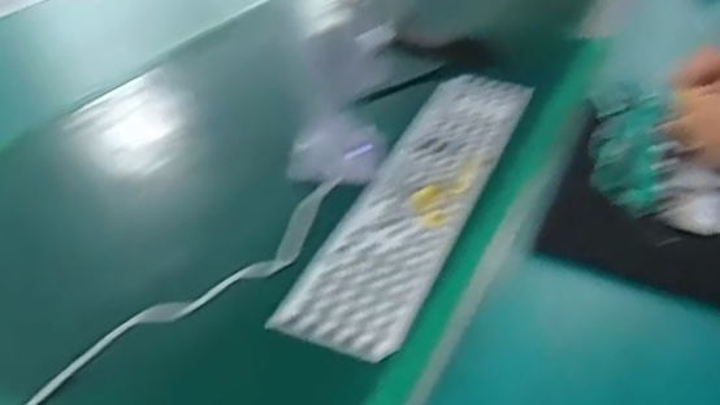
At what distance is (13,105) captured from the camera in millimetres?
2237

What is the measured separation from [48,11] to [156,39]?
32.5 centimetres

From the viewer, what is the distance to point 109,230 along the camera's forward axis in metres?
1.185

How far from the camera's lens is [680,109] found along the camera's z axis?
0.839 meters

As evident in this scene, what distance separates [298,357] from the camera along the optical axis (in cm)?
56.1

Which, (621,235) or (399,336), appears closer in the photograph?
(399,336)

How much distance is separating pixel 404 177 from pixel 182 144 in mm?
565

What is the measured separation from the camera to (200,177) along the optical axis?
121.2 cm

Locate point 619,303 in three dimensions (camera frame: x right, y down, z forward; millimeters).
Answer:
(231, 90, 684)

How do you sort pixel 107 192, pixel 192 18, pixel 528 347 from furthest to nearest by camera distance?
1. pixel 192 18
2. pixel 107 192
3. pixel 528 347

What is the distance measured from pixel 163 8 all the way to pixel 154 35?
0.292ft

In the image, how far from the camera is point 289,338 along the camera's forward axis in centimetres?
56.7

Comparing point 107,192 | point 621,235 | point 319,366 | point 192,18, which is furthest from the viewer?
point 192,18

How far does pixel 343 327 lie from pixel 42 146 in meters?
0.707

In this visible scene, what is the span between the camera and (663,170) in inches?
29.80

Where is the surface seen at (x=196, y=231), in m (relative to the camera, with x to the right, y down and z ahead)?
(-0.262, 0.047, 1.233)

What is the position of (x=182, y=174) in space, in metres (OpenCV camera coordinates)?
(-0.281, -0.044, 1.218)

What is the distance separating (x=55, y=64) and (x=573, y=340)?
6.482 feet

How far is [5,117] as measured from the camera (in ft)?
7.251

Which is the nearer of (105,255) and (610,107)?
(610,107)

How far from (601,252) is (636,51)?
762 millimetres

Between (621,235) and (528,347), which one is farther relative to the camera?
(621,235)

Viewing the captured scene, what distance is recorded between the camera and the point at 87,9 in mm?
2227
